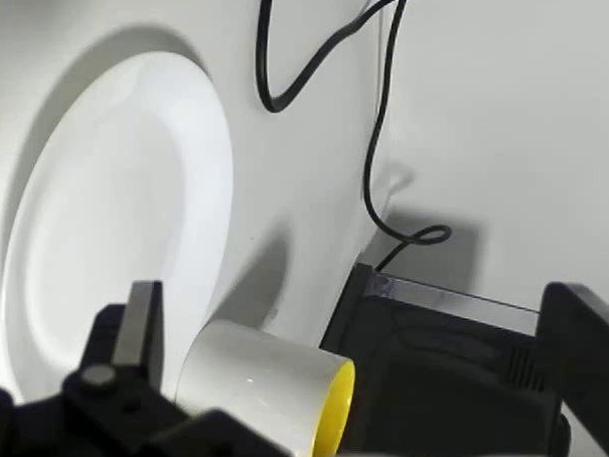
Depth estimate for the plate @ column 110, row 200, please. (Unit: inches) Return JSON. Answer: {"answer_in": 13}
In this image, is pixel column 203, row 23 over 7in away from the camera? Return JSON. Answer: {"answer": true}
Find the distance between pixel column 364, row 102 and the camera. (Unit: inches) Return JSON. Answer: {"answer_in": 27}
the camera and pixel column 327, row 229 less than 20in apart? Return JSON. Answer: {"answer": false}
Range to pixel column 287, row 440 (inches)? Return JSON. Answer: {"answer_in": 16}
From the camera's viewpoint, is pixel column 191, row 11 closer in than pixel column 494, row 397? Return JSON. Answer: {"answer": true}
